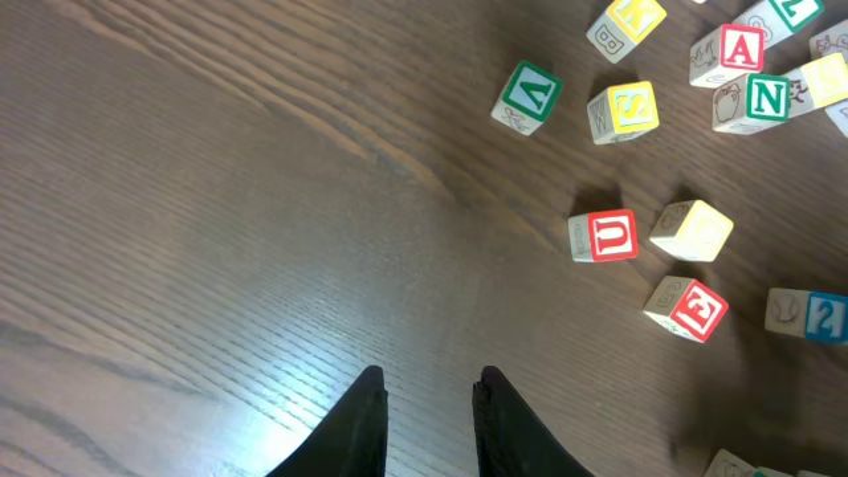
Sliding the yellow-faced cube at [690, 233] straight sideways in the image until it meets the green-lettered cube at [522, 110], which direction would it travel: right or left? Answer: left
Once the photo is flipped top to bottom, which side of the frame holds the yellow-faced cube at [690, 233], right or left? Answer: right
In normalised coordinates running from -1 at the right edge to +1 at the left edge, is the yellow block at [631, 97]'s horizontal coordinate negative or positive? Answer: negative
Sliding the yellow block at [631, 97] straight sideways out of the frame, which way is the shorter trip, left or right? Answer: right
